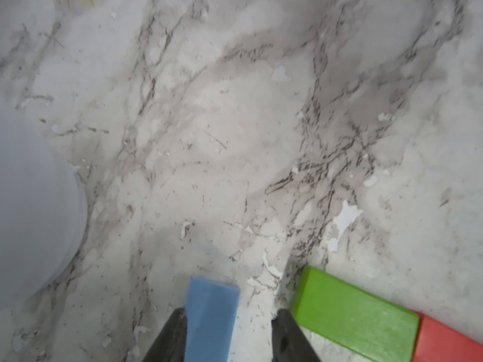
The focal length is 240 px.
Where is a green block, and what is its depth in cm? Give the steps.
Location: (350, 317)
Edges: (344, 346), (368, 293)
Size in the image = sqrt((368 - 344)^2 + (346 - 293)^2) = 58 px
True size ≈ 2.9 cm
Distance from the camera = focal length * true size / size in the image = 240 * 2.9 / 58 = 12.0 cm
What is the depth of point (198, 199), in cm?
16.0
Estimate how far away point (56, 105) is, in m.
0.179
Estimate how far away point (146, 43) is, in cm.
19.0
